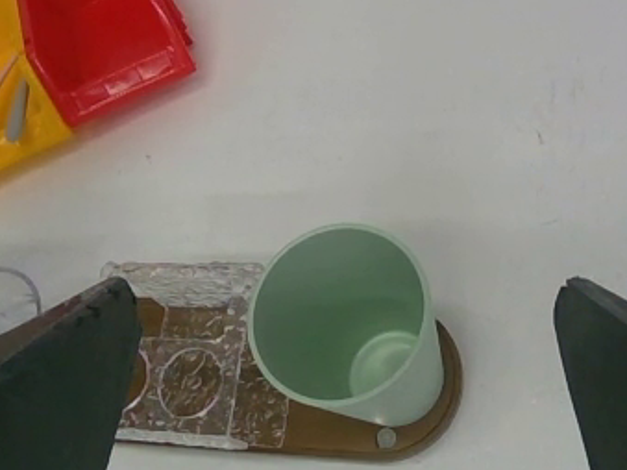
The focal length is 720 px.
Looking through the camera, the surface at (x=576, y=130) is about 49.8 centimetres away.
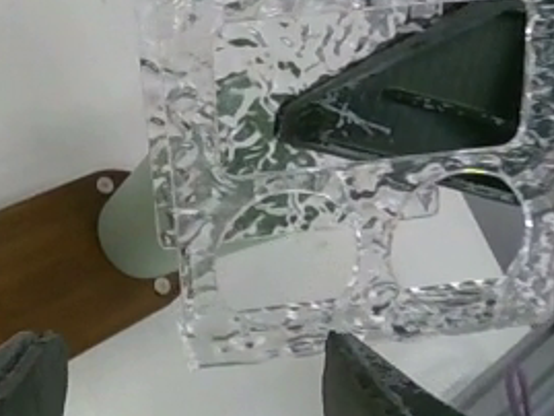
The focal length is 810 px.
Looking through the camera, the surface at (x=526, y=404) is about 75.7 centimetres away.
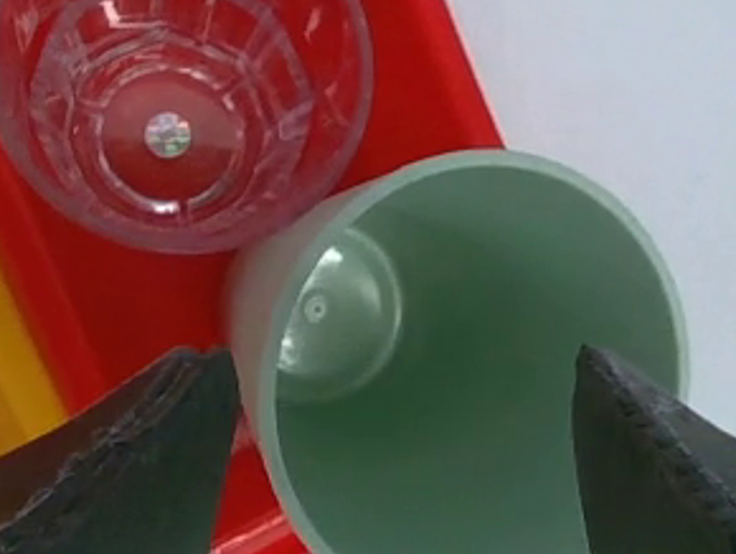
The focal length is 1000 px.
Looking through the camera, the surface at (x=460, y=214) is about 24.6 centimetres away.
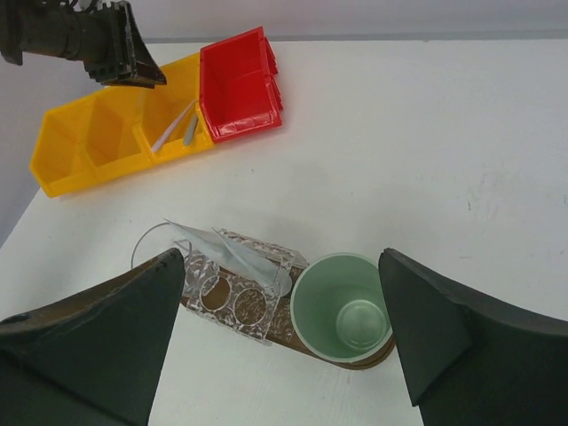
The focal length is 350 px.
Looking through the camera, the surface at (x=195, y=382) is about 44.4 centimetres away.
